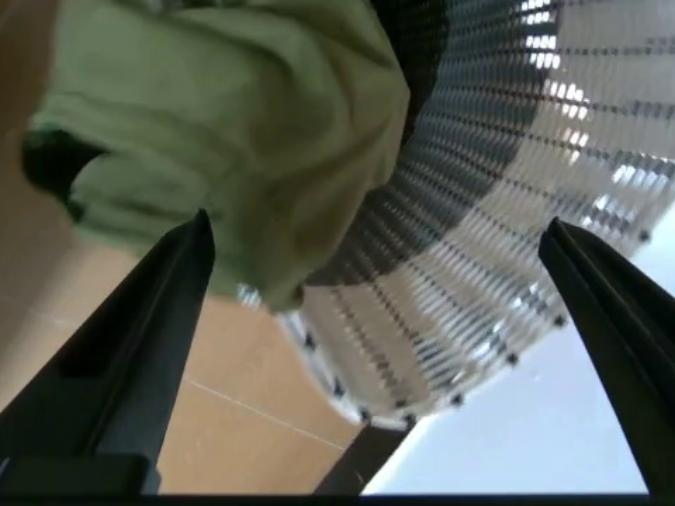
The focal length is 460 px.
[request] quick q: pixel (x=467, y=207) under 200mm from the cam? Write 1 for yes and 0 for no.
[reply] 0
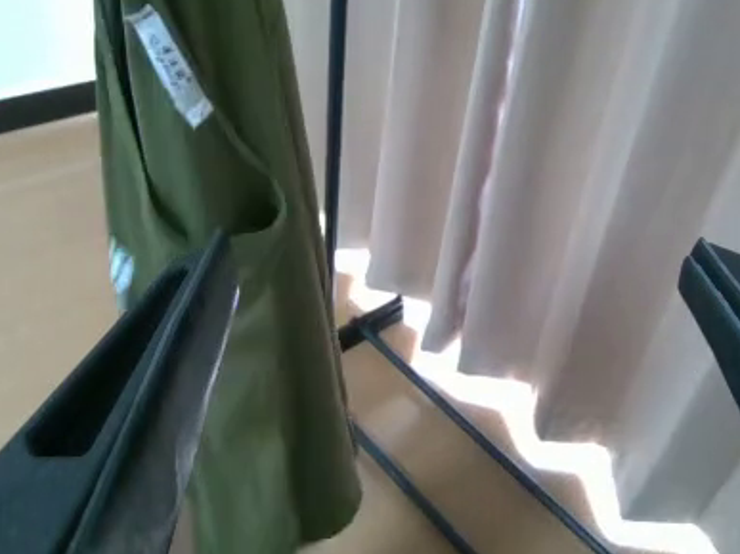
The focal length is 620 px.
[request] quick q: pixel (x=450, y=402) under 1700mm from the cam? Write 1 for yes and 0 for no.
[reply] 1
